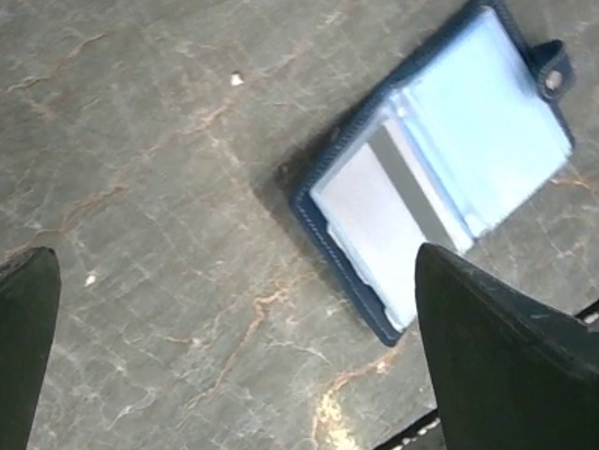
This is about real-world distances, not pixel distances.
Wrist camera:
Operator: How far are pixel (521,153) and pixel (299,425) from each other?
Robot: approximately 18.0 cm
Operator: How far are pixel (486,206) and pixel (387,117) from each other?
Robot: approximately 8.1 cm
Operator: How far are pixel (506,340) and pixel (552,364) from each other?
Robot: approximately 1.4 cm
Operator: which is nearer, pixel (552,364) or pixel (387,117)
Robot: pixel (552,364)
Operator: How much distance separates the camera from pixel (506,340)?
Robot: approximately 10.1 cm
